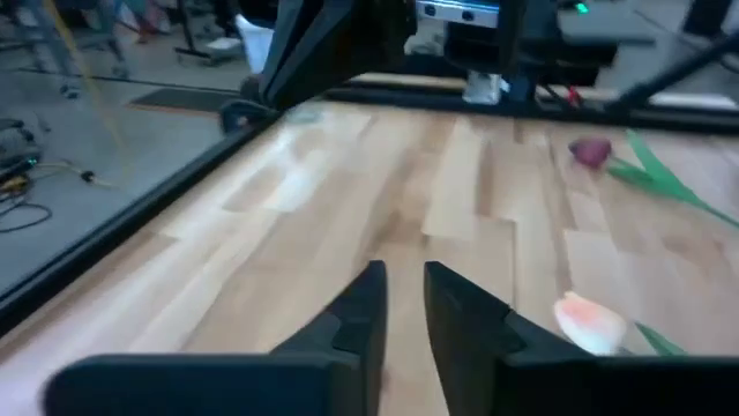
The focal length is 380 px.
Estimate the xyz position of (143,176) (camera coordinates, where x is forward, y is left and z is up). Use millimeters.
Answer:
(2107, 1302, 200)

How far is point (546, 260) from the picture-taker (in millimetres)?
329

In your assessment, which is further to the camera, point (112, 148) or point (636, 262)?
point (112, 148)

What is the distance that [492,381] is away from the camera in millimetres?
60

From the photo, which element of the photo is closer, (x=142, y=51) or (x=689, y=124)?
(x=689, y=124)

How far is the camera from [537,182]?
0.435m

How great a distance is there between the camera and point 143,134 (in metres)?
2.553

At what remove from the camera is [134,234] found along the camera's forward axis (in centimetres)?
36.6

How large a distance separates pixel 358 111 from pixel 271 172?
0.222m

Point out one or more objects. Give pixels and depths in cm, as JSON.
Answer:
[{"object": "peach tulip", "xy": [591, 321], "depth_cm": 24.1}, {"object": "maroon tulip", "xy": [591, 150], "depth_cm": 45.5}]

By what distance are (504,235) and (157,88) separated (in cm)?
379.8

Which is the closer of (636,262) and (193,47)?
(636,262)

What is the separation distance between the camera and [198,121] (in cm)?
272.5

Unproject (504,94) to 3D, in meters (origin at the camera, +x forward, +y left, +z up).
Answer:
(0.603, -0.212, 0.190)

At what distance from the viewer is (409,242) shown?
1.157 feet

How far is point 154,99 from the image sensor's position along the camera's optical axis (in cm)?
309.5

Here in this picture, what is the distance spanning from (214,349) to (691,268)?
391 millimetres

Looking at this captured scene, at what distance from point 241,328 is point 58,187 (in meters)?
2.396
